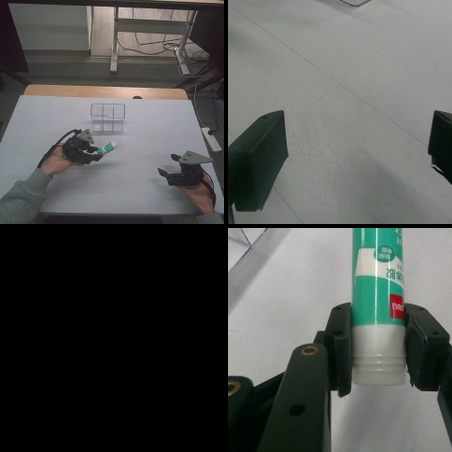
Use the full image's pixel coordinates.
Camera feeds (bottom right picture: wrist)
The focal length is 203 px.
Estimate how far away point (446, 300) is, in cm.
19.1
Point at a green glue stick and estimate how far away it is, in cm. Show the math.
Location: (378, 298)
Edge pixels: (351, 307), (403, 306)
Span in pixels = √((403 - 351)² + (307 - 306)²) = 52 px
Actual span ≈ 2.4 cm
Depth = focal length · actual span / span in pixels = 203 · 2.4 / 52 = 9.4 cm
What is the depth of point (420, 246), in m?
0.212
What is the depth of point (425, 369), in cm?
7.9
